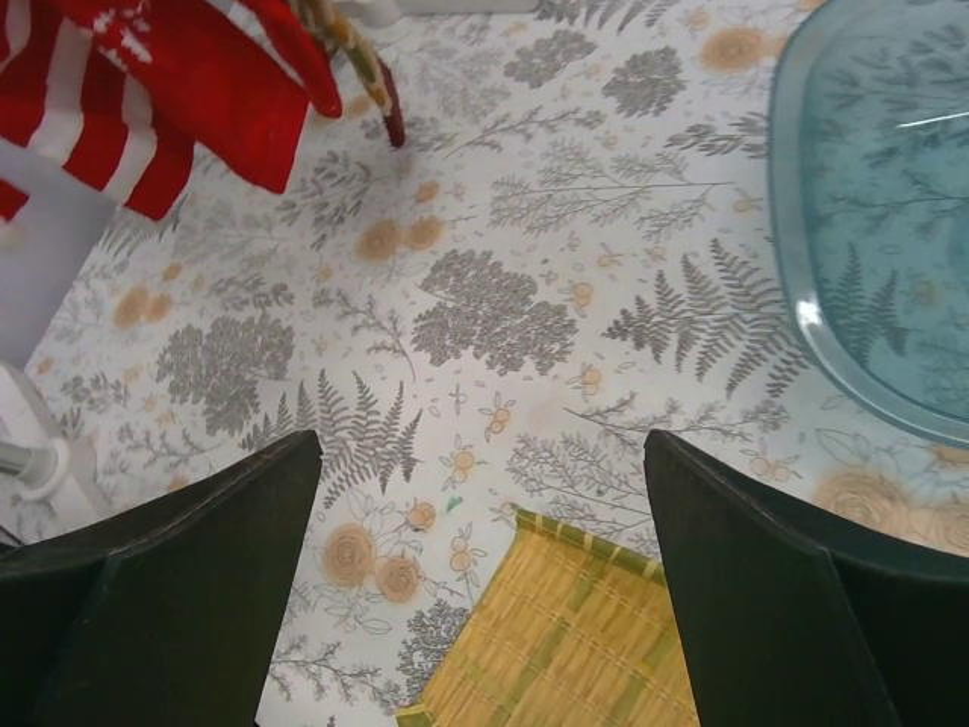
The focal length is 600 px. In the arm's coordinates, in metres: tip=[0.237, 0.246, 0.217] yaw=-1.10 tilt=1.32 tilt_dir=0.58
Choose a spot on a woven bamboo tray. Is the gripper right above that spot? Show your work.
Woven bamboo tray: at (570, 639)
Where the gripper would land: (634, 547)
Gap right in the picture ~ -0.033 m
Gap up in the picture ~ -0.045 m
Picture right, in the arm's axes = (cos(yaw), sin(yaw)) = (cos(-1.10), sin(-1.10)) = (0.454, -0.891)
Picture up, in the arm's axes = (-sin(yaw), cos(yaw)) = (0.891, 0.454)
Move = gap right * picture right + gap up * picture up = -0.033 * (0.454, -0.891) + (-0.045) * (0.891, 0.454) = (-0.055, 0.009) m
New position = tip + move = (0.237, 0.246) + (-0.055, 0.009) = (0.182, 0.255) m
Distance to move = sqrt((-0.055)**2 + 0.009**2) = 0.056 m
Lined up (within 0.02 m)? 0.056 >= 0.02, so no
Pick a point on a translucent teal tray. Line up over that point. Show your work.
Translucent teal tray: at (869, 105)
Where the gripper would land: (634, 547)
Gap right in the picture ~ 0.166 m
Gap up in the picture ~ 0.245 m
Picture right, in the arm's axes = (cos(yaw), sin(yaw)) = (cos(-1.10), sin(-1.10)) = (0.454, -0.891)
Picture up, in the arm's axes = (-sin(yaw), cos(yaw)) = (0.891, 0.454)
Move = gap right * picture right + gap up * picture up = 0.166 * (0.454, -0.891) + 0.245 * (0.891, 0.454) = (0.294, -0.037) m
New position = tip + move = (0.237, 0.246) + (0.294, -0.037) = (0.531, 0.209) m
Distance to move = sqrt(0.294**2 + (-0.037)**2) = 0.296 m
Lined up already (within 0.02 m)? 0.296 >= 0.02, so no
